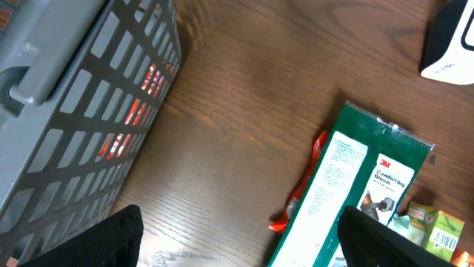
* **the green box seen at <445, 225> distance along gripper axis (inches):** 6
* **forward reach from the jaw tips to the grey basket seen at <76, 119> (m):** 0.06
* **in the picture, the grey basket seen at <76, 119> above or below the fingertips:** above
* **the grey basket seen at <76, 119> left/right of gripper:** left
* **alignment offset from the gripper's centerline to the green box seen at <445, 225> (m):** 0.28 to the right; 0.18 down
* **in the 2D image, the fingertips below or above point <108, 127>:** below
